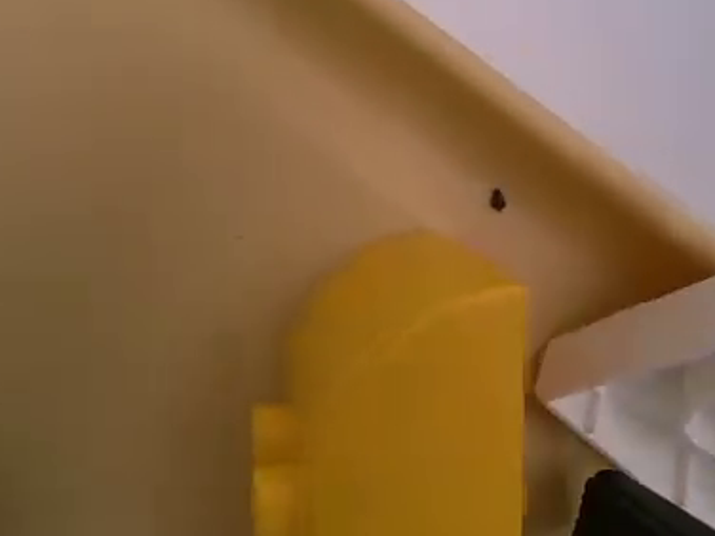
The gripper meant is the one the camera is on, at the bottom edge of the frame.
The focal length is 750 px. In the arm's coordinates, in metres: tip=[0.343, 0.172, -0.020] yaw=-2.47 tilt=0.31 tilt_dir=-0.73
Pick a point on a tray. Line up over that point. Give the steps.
Tray: pixel (18, 118)
Where the gripper would land: (263, 517)
Error right in the image ≈ -0.030 m
Error up in the image ≈ 0.051 m
Image right, in the arm's axes = (cos(yaw), sin(yaw)) = (cos(-2.47), sin(-2.47)) = (-0.783, -0.622)
Image up, in the arm's axes = (-sin(yaw), cos(yaw)) = (0.622, -0.783)
Move = error right × image right + error up × image up = -0.030 × (-0.783, -0.622) + 0.051 × (0.622, -0.783) = (0.055, -0.021) m
New position = tip + move = (0.343, 0.172) + (0.055, -0.021) = (0.398, 0.151) m
Distance to move = √(0.055² + (-0.021)²) = 0.059 m
Lined up already (within 0.02 m)? 0.059 ≥ 0.02, so no
